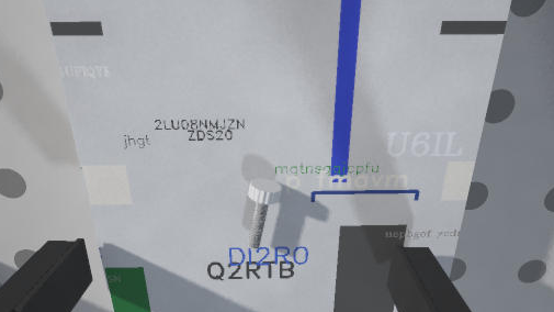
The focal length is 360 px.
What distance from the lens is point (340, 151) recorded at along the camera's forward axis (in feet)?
0.359

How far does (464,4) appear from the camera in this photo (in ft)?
0.316

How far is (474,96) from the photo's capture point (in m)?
0.105

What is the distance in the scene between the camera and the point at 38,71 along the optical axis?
0.128 metres

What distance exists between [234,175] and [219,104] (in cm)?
2.2

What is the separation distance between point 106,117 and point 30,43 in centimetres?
5.0

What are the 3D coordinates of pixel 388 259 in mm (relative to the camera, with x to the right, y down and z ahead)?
(39, 36, 124)

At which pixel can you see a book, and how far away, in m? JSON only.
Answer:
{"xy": [291, 113], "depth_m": 0.105}

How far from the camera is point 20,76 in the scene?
0.129m

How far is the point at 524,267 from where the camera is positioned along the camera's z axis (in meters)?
0.164

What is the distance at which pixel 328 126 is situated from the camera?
107 mm

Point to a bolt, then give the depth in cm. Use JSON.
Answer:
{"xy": [262, 197], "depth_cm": 10.3}

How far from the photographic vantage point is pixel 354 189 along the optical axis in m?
0.114

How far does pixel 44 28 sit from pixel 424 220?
0.142 m

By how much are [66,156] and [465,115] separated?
14.1cm

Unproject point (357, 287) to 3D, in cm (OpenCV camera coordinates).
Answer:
(2.9, 4.7, 12.7)
